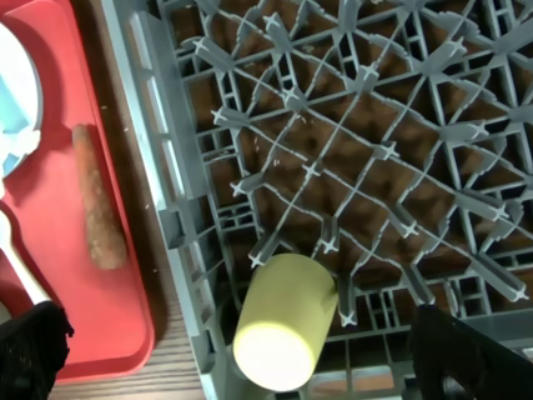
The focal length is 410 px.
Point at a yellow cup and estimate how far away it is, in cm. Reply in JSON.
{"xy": [291, 300], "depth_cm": 28.7}
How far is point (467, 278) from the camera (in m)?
0.33
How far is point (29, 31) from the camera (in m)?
0.42
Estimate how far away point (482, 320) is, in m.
0.32
